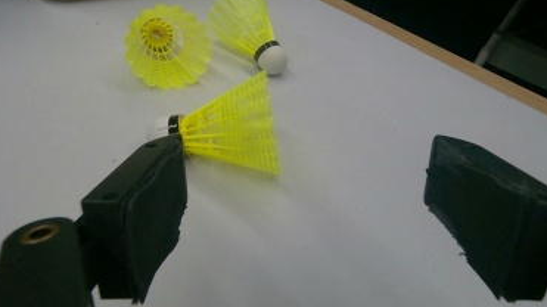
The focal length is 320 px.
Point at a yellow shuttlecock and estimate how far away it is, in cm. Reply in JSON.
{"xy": [167, 40], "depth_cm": 25.7}
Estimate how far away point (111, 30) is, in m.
0.30
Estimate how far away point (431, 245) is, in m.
0.19
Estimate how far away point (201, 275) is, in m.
0.16
